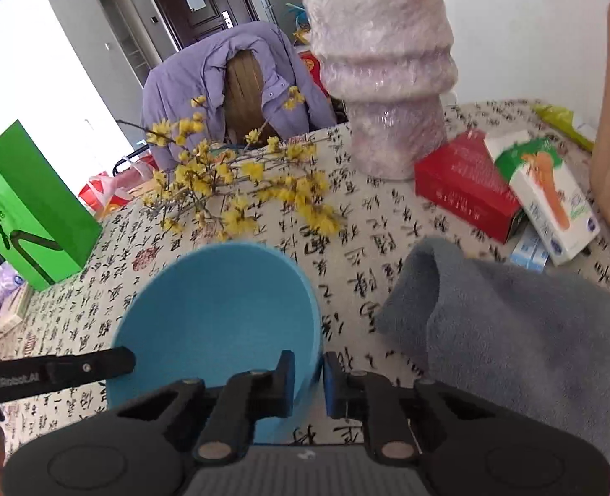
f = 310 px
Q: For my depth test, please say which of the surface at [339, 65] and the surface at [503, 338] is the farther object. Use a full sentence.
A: Given the surface at [339, 65] and the surface at [503, 338], the farther one from the lens is the surface at [339, 65].
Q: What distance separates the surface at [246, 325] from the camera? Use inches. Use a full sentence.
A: Measured from the camera, the surface at [246, 325] is 7.4 in away.
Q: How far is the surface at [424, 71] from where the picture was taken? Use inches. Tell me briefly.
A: The surface at [424, 71] is at a depth of 8.5 in.
